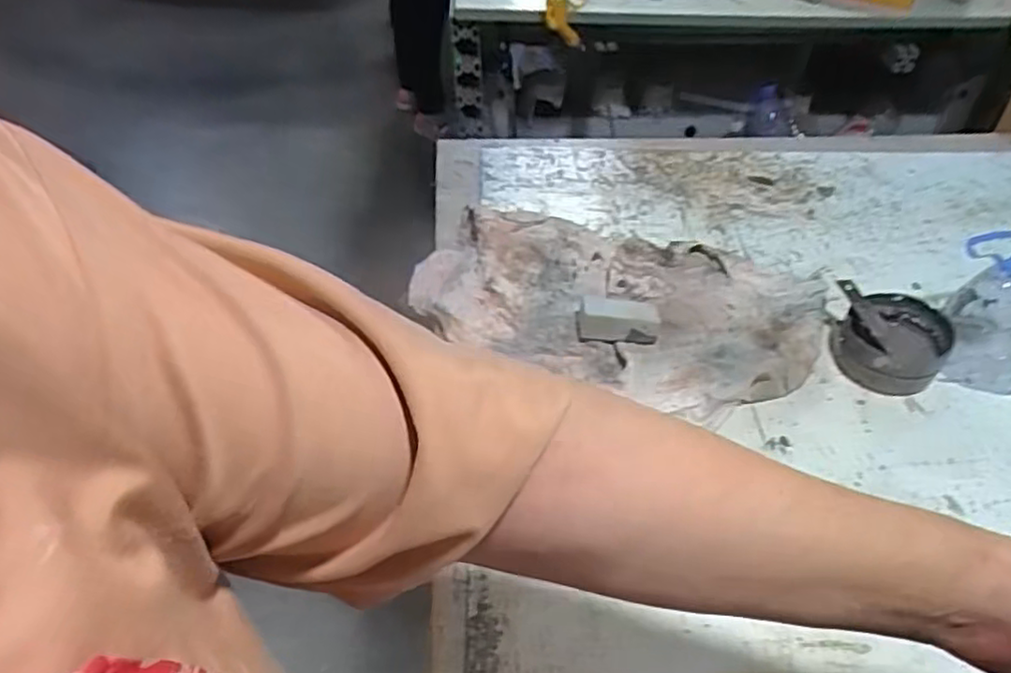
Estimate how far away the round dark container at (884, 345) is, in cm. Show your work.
Edges: (829, 323), (949, 355)
Real size ≈ 11.1 cm
Apparent size = √((949 − 829)² + (355 − 323)²) = 124 px
Focal length ≈ 680 px
Depth = focal length × real size / apparent size = 680 × 11.1 / 124 = 60.9 cm
